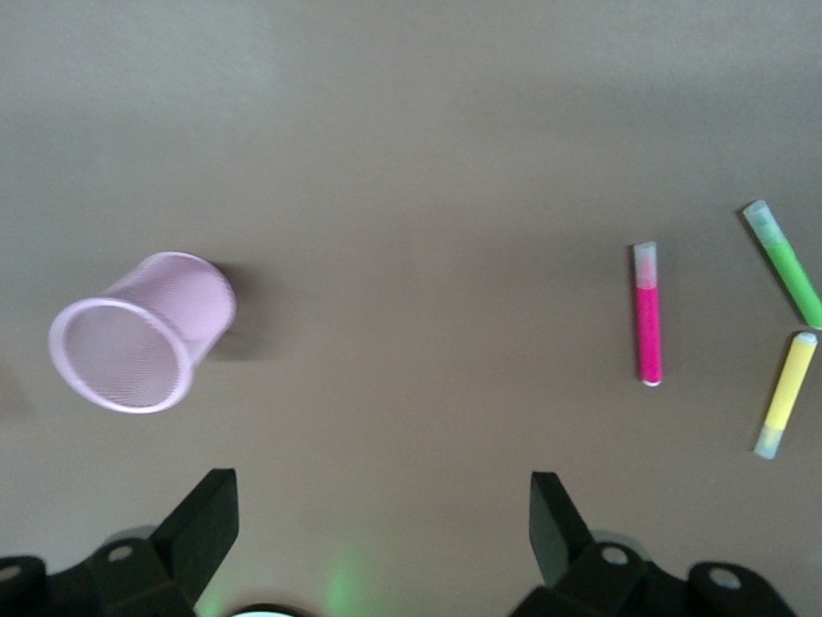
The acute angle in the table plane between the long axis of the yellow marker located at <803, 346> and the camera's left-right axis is 87°.
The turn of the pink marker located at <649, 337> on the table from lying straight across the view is 77°.
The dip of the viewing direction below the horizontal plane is 65°.
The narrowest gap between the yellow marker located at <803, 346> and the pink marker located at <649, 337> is 10.1 cm.
